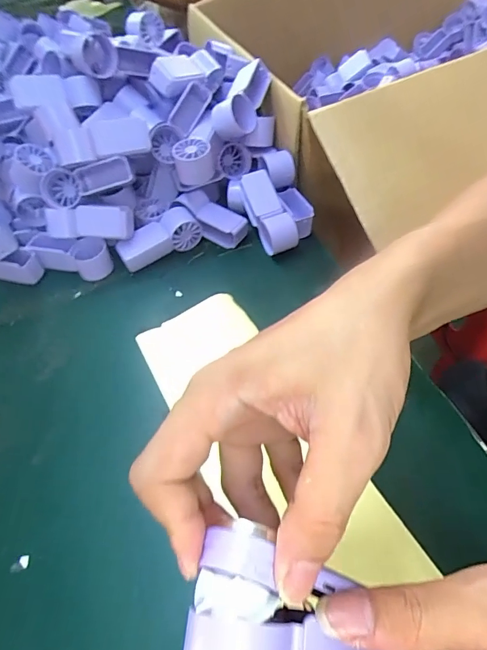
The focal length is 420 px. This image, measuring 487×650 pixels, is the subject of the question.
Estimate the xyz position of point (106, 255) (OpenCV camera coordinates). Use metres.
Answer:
(-0.146, -0.074, 0.448)

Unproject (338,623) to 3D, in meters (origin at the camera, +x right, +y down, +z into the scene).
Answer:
(0.035, 0.111, 0.156)

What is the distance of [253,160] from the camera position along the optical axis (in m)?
0.487

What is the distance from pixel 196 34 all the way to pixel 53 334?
0.666 m

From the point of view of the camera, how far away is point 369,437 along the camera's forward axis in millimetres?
150

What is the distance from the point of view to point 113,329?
1.384 feet

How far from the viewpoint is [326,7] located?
0.866 metres

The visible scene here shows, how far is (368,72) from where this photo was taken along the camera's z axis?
28.44 inches

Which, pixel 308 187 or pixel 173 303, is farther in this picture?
pixel 308 187

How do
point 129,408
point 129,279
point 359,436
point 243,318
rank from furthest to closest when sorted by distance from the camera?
1. point 129,279
2. point 243,318
3. point 129,408
4. point 359,436

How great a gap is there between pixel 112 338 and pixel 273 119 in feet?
0.995

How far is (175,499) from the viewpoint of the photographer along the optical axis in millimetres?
160

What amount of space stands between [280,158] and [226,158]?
0.075m

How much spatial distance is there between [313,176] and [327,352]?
0.375 meters

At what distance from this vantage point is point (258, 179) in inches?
18.29

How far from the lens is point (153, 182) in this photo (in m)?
0.529

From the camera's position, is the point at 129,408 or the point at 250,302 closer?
the point at 129,408

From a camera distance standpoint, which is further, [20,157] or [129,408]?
[20,157]

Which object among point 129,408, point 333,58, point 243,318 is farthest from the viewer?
point 333,58

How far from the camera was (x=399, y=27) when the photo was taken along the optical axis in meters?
1.053

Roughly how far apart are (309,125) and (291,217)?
0.094 meters

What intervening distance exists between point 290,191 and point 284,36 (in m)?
0.693

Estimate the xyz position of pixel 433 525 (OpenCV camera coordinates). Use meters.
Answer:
(0.133, 0.140, 0.293)
